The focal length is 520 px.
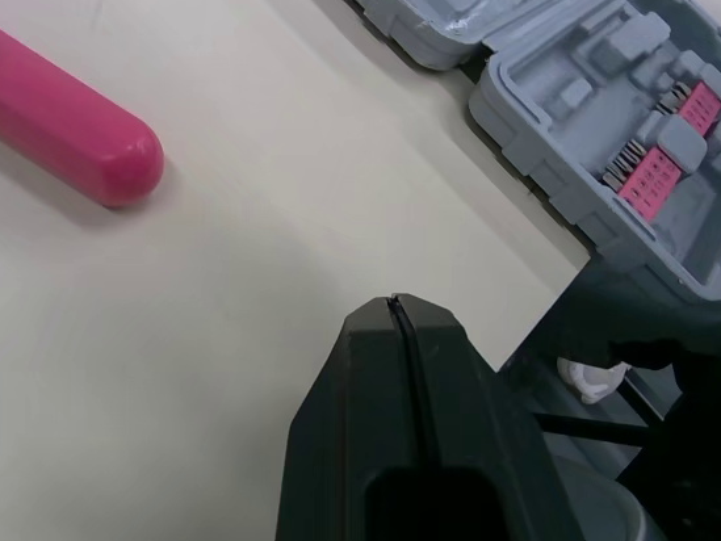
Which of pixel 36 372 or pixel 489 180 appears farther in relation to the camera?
pixel 489 180

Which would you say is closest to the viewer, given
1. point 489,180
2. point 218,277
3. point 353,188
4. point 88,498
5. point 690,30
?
point 88,498

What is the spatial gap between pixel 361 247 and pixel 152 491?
0.09 m

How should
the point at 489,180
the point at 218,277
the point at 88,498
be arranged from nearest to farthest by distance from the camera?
the point at 88,498 < the point at 218,277 < the point at 489,180

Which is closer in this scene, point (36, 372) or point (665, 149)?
point (36, 372)

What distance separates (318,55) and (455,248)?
0.09 m

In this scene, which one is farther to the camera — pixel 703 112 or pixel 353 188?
pixel 703 112

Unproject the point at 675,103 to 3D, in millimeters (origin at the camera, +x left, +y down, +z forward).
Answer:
(-149, -79, 241)

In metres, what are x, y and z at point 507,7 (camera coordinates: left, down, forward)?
(-0.067, -0.120, 0.232)

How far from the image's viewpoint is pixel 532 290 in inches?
6.86

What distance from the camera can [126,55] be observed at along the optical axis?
0.16 m

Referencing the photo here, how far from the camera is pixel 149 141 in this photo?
0.13 meters

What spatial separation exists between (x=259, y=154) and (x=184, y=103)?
28mm

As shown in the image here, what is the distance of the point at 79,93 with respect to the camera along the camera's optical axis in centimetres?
12.3

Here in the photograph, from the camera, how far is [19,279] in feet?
0.39

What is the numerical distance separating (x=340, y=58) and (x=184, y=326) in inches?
4.58

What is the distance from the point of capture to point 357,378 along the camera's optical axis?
66mm

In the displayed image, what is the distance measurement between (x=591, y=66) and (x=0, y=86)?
0.23 m

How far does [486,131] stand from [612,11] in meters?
0.12

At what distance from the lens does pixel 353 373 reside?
0.07 metres

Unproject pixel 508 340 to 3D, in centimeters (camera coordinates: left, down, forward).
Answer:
(-4.7, 2.2, 16.2)

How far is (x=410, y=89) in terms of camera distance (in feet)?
0.64

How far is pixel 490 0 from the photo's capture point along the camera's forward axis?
23.1 cm
